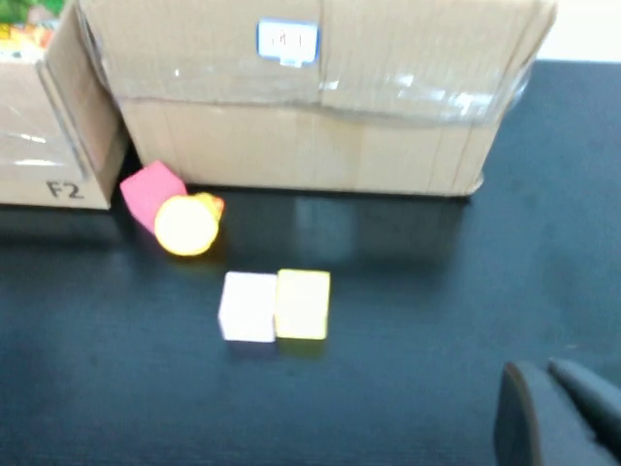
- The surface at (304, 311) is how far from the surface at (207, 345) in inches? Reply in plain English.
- About 3.1 in apart.
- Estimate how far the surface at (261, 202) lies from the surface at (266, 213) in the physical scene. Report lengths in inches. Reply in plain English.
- approx 0.5 in
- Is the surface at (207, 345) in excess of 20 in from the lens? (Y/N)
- N.
